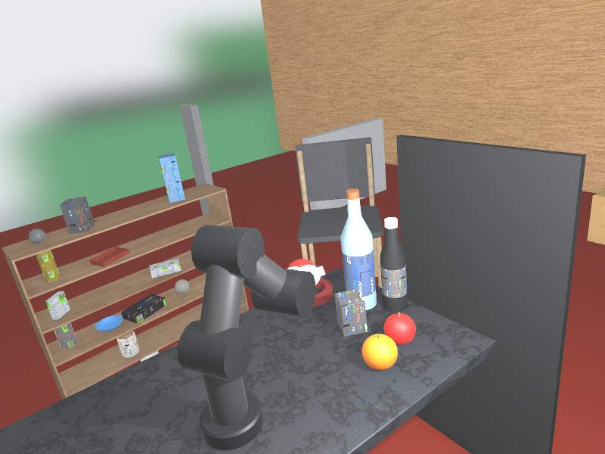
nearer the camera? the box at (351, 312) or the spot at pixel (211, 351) the spot at pixel (211, 351)
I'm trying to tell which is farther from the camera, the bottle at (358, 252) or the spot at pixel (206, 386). the bottle at (358, 252)
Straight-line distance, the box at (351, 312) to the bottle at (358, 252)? approx. 14.3 cm
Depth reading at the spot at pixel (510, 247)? approx. 120.4 cm
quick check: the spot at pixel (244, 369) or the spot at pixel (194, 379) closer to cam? the spot at pixel (244, 369)
